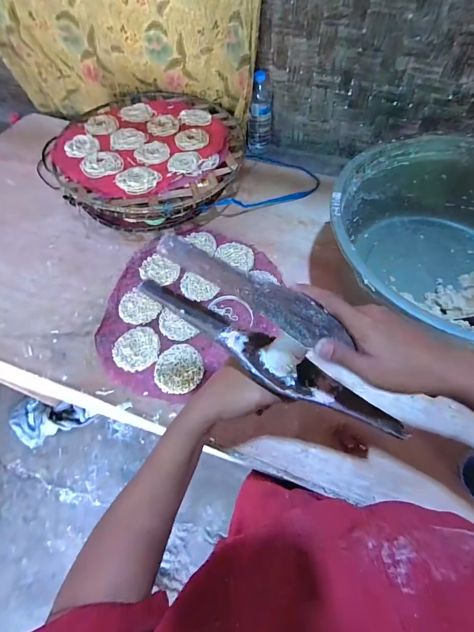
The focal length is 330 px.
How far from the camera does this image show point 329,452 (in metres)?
0.497

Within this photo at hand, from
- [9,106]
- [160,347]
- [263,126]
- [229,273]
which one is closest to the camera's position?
[229,273]

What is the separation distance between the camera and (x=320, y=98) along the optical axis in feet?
2.653

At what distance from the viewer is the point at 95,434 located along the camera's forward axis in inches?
57.02

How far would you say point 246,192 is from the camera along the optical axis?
73.3 cm

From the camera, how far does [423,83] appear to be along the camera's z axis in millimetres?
690

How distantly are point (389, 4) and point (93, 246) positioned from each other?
0.793m

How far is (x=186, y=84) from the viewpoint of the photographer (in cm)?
78.4

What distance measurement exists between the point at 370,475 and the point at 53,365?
527 mm

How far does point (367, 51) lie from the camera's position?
2.229ft

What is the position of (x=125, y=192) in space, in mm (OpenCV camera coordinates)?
(-216, -246, 627)

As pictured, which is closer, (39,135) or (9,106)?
(39,135)

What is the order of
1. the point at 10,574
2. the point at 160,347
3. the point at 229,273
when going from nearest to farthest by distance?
the point at 229,273 < the point at 160,347 < the point at 10,574

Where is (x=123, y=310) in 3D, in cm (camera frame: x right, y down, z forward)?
(-20.8, -1.8, 62.1)

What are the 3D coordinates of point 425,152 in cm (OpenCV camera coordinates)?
(35.4, -31.1, 57.9)

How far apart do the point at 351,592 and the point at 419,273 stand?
528mm

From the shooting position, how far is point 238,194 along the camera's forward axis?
2.418ft

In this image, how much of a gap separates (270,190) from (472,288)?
1.463 ft

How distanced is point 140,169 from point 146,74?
0.336m

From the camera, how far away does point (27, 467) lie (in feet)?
4.734

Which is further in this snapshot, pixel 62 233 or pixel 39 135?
pixel 39 135

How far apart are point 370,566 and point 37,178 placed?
3.242 ft

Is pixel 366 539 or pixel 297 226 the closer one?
pixel 366 539
